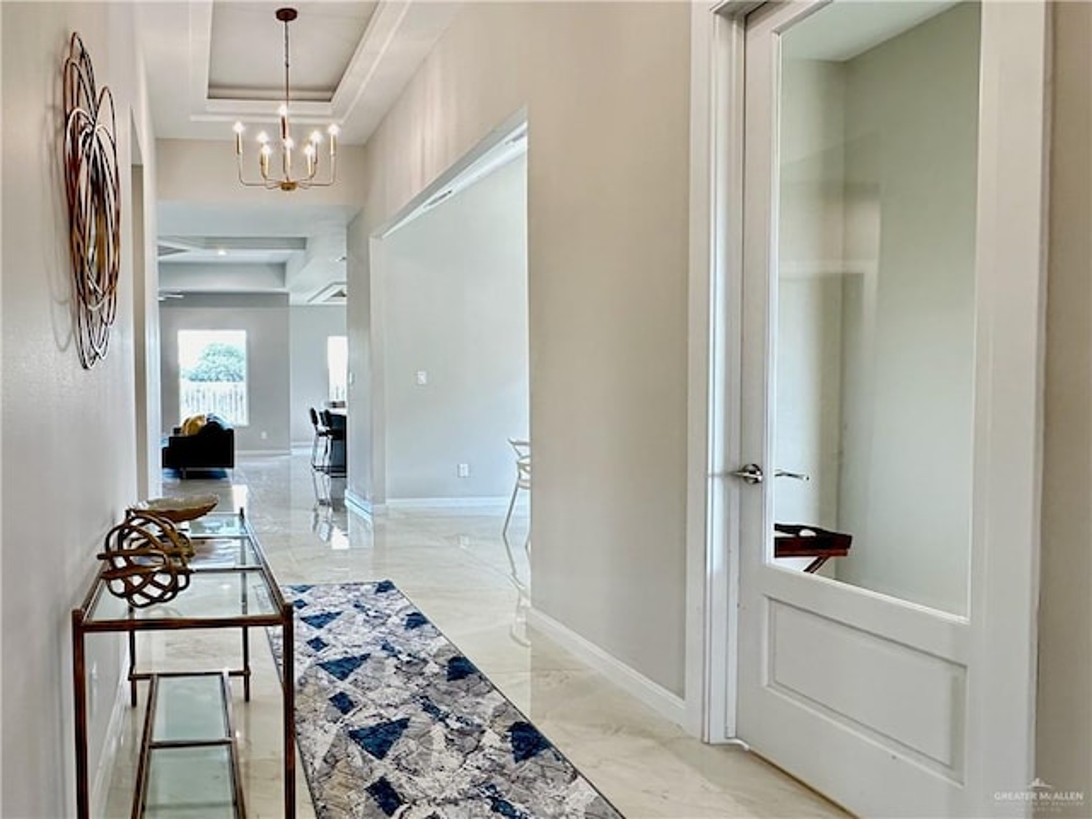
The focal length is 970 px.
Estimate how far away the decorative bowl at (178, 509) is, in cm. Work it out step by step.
Edges: (126, 512), (215, 508)
True size ≈ 28.8 cm
Size in pixels = √((215 − 126)² + (512 − 508)²) = 89 px
Distance from the camera = focal length × true size / size in pixels = 970 × 28.8 / 89 = 313.9 cm
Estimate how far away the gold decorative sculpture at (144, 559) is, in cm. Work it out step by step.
Edges: (141, 509), (141, 608)
True size ≈ 25.1 cm
Size in pixels = 608 − 509 = 99 px
Distance from the camera = focal length × true size / size in pixels = 970 × 25.1 / 99 = 245.9 cm
